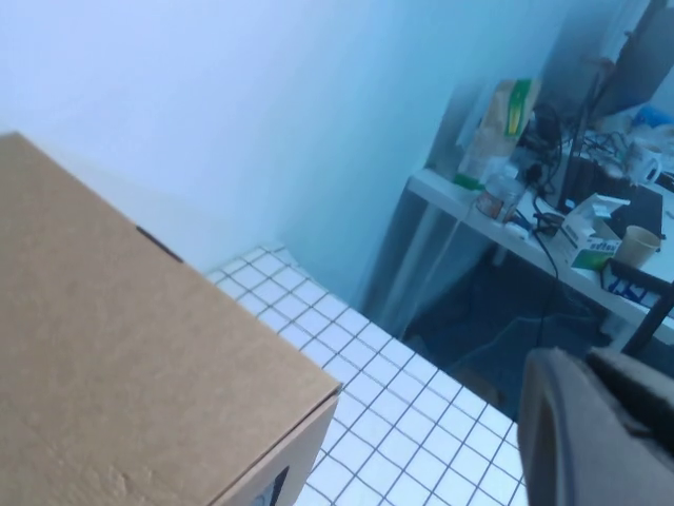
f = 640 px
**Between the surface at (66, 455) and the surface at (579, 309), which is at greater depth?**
the surface at (579, 309)

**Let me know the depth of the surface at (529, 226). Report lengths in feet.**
about 4.2 feet

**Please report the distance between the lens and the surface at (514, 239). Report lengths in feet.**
about 4.1 feet

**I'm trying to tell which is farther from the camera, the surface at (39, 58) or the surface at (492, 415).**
the surface at (492, 415)

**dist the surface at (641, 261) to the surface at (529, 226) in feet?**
about 0.7 feet

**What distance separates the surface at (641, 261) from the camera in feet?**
about 4.1 feet

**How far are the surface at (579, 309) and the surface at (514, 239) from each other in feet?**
about 4.5 feet

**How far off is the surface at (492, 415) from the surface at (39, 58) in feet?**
about 2.1 feet

